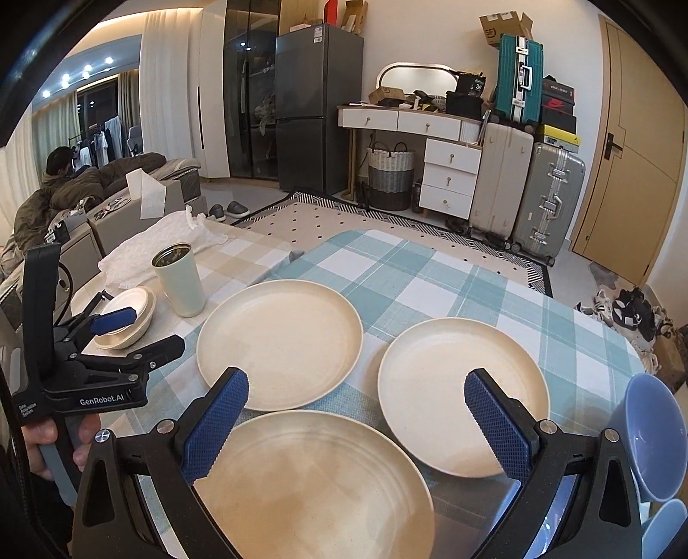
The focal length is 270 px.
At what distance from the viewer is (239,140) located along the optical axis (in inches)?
99.16

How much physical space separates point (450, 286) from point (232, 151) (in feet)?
10.561

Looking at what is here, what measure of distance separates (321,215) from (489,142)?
135.0cm

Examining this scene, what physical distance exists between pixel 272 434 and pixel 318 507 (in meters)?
0.083

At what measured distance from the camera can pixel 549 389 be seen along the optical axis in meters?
0.279

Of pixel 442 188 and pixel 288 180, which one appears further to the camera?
pixel 288 180

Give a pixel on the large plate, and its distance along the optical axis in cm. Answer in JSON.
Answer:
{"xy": [280, 340], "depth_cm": 34.0}

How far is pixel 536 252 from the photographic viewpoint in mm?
1607

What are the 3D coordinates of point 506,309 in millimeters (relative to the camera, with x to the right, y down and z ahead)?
(263, 22, 408)

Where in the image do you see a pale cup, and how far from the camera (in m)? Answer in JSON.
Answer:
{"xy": [181, 280], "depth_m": 0.429}

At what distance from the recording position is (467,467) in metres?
0.212

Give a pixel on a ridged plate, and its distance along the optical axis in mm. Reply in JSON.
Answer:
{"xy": [310, 486], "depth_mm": 190}

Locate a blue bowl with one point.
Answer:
(654, 434)

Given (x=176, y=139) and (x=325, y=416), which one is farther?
(x=176, y=139)

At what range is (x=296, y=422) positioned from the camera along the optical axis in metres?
0.223

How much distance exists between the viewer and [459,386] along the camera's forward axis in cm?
29.2

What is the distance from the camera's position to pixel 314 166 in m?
2.119

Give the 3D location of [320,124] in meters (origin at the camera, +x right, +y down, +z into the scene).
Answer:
(-0.295, -1.428, 1.831)

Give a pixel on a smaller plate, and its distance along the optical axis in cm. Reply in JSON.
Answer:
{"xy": [456, 391], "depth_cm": 28.7}

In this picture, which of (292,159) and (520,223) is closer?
(520,223)

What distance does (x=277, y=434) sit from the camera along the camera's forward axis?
0.217 m

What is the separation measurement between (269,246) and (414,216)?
1.564 m
